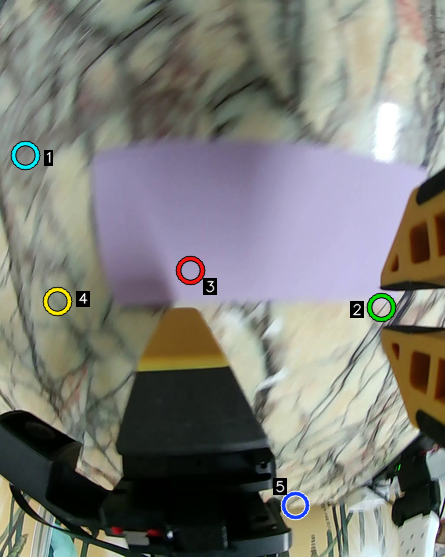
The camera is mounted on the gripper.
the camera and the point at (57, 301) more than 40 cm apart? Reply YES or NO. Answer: NO
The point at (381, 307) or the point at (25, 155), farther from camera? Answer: the point at (381, 307)
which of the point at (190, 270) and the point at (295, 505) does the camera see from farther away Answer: the point at (295, 505)
